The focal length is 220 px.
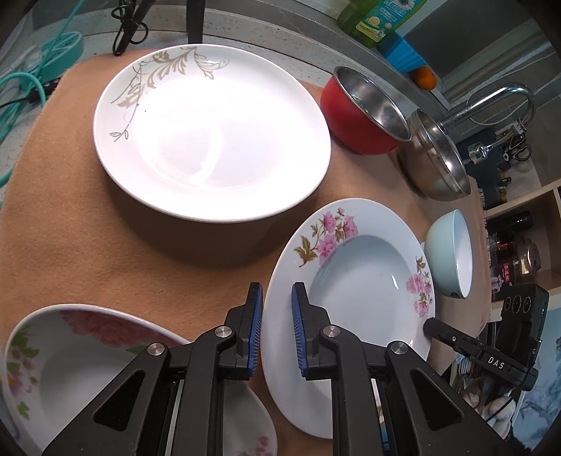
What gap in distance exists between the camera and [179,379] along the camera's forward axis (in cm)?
6.1

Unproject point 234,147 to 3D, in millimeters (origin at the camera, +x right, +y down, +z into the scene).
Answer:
(-35, -61, 157)

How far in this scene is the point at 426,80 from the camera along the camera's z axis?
360 mm

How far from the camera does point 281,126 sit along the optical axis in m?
0.17

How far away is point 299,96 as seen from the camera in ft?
0.58

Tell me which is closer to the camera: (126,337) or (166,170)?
(126,337)

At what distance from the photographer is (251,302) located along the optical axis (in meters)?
0.10

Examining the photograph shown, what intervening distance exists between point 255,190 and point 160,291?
3.41 inches

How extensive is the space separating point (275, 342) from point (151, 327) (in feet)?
0.21

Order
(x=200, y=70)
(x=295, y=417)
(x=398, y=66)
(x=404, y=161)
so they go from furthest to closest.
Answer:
(x=398, y=66) → (x=404, y=161) → (x=200, y=70) → (x=295, y=417)

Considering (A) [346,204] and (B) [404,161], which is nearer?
(A) [346,204]

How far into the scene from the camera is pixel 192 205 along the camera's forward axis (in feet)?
0.35

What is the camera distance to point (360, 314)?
0.16 meters

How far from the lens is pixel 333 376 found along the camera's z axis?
6.4cm

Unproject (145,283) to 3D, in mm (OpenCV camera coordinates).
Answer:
(-79, 32, 110)

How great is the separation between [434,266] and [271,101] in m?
0.24

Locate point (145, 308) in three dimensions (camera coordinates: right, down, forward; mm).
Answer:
(-79, 47, 106)

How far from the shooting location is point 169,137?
13.6 cm

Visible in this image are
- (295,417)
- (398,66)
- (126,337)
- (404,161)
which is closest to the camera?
(126,337)

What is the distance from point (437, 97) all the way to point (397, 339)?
0.73 m

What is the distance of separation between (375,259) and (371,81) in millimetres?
215

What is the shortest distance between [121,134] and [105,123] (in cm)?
1.6

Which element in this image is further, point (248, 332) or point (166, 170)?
point (166, 170)
